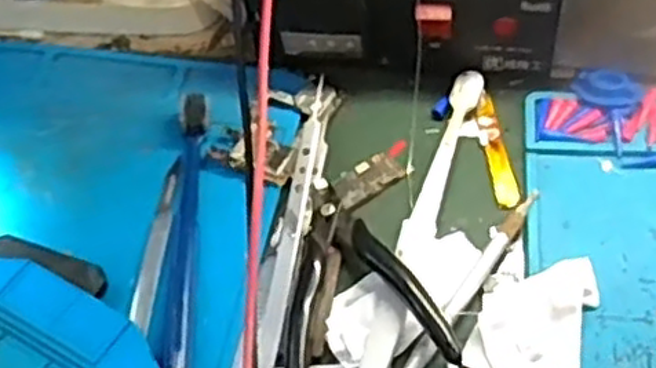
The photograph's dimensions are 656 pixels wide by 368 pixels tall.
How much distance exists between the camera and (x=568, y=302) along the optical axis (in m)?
0.372

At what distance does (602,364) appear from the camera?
1.188 feet

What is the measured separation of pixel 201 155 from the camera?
1.475 feet

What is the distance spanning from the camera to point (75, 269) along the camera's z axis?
1.330 ft

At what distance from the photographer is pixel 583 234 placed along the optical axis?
1.317 ft

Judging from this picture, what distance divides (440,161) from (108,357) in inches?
7.19

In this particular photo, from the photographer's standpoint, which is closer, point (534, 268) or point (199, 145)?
point (534, 268)

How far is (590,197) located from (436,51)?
12.0cm

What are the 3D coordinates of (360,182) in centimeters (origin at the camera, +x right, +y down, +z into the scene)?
(1.7, -0.1, 43.6)

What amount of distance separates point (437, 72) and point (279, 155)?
0.099m

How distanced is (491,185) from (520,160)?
0.071 ft

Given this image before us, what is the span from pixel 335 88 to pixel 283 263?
0.371 ft

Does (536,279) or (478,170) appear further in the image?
(478,170)

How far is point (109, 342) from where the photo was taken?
37.7 centimetres

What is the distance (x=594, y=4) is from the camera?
1.433 ft

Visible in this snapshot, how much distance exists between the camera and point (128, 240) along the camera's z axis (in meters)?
0.431

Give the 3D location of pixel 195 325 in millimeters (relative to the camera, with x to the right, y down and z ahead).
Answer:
(-59, 64, 395)

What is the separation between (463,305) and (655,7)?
0.617 feet

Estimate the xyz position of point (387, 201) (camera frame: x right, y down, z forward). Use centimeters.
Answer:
(3.1, 0.9, 42.8)

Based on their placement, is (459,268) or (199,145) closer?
(459,268)

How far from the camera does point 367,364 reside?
376mm
